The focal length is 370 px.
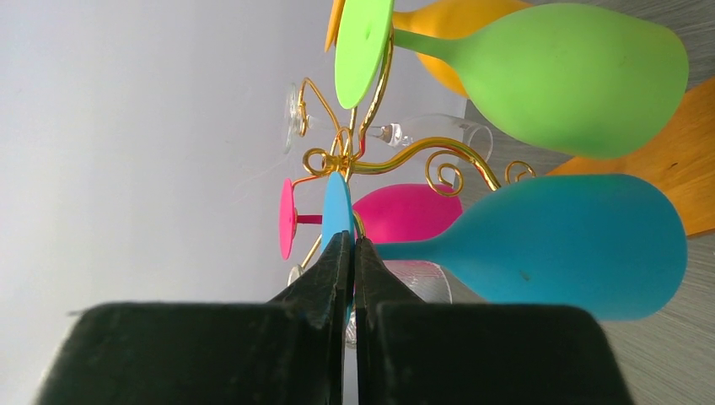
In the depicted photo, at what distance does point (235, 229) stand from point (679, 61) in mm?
630

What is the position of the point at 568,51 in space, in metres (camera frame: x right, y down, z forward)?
(0.100, -0.072, 0.172)

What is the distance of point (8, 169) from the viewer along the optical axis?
1.803 feet

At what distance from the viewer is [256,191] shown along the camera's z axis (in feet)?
2.18

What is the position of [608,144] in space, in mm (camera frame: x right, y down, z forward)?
(137, -32, 199)

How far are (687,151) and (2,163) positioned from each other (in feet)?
2.81

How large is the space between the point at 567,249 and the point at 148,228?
25.46 inches

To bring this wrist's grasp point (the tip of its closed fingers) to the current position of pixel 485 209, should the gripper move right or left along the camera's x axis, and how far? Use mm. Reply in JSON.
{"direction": "right", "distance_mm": 67}

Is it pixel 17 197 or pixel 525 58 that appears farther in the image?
pixel 17 197

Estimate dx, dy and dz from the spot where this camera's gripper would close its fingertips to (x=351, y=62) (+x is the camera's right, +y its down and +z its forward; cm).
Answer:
(-0.1, -8.8, 3.2)

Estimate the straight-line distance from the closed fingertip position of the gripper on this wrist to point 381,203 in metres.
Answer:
0.20

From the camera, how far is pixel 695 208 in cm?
30.7

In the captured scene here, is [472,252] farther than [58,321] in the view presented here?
No

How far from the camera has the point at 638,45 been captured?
0.18m

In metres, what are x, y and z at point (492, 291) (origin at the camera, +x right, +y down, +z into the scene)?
(0.062, 0.041, 0.169)

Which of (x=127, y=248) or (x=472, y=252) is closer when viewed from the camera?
(x=472, y=252)

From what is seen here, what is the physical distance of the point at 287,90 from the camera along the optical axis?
64.9cm

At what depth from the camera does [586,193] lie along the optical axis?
6.99 inches

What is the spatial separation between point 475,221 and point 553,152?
367mm

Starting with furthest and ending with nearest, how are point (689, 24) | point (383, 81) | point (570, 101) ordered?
point (689, 24) > point (570, 101) > point (383, 81)

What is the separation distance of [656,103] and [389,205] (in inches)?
8.36

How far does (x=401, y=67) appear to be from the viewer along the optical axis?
70.3cm

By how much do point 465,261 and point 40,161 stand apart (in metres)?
0.68

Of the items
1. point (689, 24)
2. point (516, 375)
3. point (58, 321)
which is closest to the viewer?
point (516, 375)

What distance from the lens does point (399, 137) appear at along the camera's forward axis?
374mm

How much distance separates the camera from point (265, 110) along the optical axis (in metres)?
0.64

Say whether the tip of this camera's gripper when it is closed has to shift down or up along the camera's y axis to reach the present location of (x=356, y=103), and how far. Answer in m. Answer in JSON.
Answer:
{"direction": "up", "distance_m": 0.062}
